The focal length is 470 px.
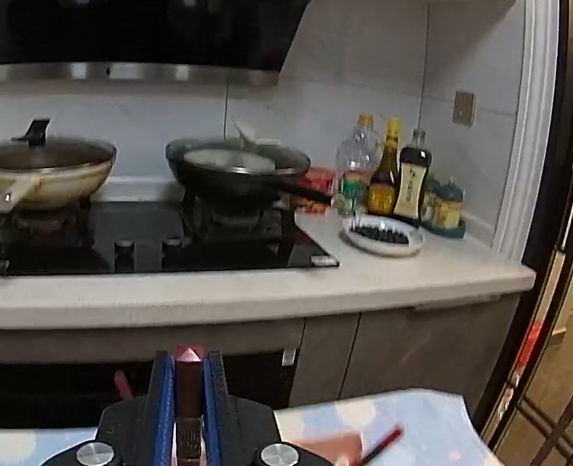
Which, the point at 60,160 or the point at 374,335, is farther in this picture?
the point at 374,335

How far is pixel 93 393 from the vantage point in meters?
0.75

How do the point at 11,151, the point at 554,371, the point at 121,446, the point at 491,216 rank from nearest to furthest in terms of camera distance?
1. the point at 121,446
2. the point at 11,151
3. the point at 491,216
4. the point at 554,371

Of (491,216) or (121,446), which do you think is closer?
(121,446)

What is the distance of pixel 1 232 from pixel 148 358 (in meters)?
0.41

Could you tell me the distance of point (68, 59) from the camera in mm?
976

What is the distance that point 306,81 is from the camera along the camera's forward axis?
4.285ft

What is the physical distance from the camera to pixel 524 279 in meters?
1.06

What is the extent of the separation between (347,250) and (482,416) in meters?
0.71

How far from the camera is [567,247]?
40.30 inches

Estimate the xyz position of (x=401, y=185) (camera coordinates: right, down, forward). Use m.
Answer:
(0.307, -0.124, 1.213)

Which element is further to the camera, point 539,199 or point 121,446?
point 539,199

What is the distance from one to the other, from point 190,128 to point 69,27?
1.401 feet

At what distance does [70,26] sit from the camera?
0.91m

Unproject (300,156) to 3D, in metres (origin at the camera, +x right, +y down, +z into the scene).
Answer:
(0.036, -0.175, 1.076)

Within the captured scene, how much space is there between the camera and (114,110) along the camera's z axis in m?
1.13

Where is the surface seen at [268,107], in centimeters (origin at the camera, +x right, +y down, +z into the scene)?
(-4.2, -35.1, 129.0)

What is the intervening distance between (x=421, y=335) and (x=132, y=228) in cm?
68.2

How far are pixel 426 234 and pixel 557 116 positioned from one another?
18.83 inches

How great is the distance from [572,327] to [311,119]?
2.34 m

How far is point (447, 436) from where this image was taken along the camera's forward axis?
596mm

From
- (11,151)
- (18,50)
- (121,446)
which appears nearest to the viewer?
(121,446)

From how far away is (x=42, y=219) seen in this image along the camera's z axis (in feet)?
2.87
